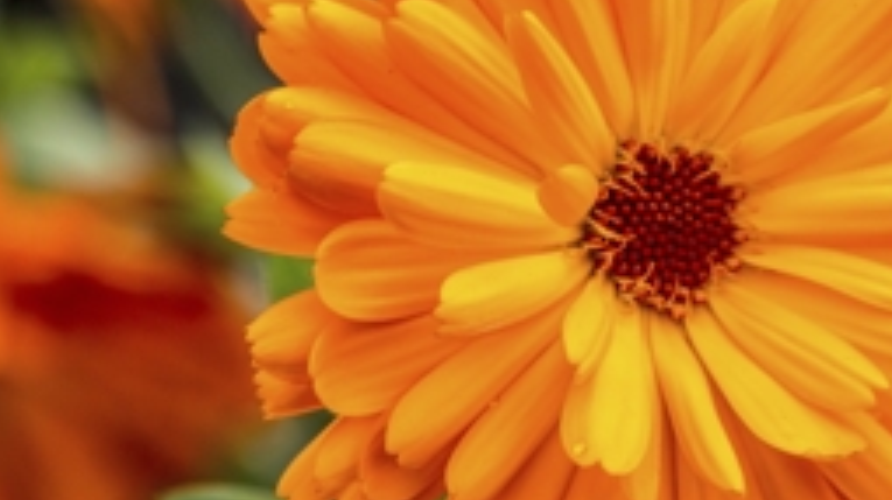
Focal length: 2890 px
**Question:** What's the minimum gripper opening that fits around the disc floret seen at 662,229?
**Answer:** 1.4cm

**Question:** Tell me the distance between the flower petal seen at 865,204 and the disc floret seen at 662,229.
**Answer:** 2.2cm

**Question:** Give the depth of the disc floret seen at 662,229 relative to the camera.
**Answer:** 24.5cm

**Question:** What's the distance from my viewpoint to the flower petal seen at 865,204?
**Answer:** 22.9cm

